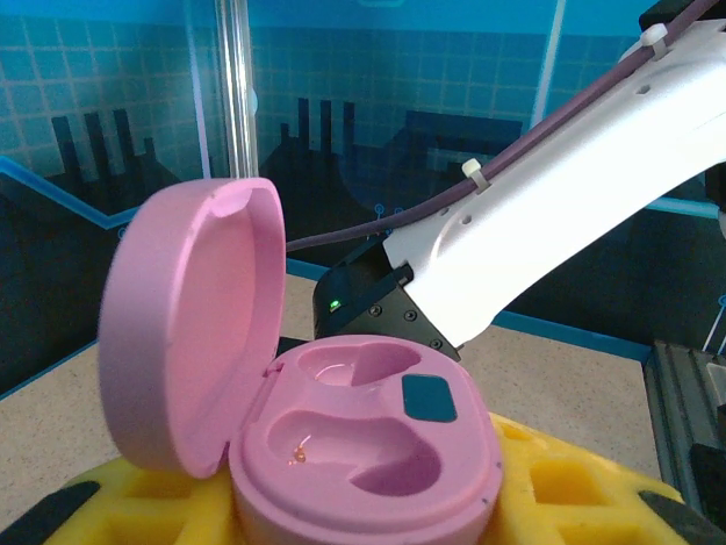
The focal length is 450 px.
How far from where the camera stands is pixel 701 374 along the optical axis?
1.977ft

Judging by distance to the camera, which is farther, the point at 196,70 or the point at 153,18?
the point at 196,70

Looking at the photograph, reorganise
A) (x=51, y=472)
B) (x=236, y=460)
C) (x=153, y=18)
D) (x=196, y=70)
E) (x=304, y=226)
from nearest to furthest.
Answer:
(x=236, y=460) < (x=51, y=472) < (x=153, y=18) < (x=196, y=70) < (x=304, y=226)

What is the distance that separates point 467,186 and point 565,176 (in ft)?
0.144

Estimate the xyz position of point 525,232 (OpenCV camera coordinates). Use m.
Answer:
(0.075, -0.018, 0.208)

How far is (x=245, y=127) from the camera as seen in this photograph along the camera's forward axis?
806mm

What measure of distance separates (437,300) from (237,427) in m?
0.155

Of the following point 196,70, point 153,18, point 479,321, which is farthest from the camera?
point 196,70

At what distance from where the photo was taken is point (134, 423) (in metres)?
0.049

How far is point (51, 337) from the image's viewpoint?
1.956 feet

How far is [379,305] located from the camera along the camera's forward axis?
0.209 metres

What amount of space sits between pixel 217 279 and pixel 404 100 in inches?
26.39

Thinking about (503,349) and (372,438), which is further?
(503,349)

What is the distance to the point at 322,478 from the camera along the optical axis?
55mm

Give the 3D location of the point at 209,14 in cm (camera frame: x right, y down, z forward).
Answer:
(-24.5, -41.2, 71.4)

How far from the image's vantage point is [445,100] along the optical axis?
0.665 m

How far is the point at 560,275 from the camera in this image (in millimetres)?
695

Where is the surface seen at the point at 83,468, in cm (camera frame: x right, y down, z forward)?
(-27.8, 19.5, 44.2)

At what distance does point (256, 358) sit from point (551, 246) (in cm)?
16.8

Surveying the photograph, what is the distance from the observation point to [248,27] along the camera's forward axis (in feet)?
2.432

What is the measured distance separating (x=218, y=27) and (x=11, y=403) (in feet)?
2.023

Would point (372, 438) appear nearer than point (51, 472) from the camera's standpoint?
Yes

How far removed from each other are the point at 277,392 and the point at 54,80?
0.630 meters
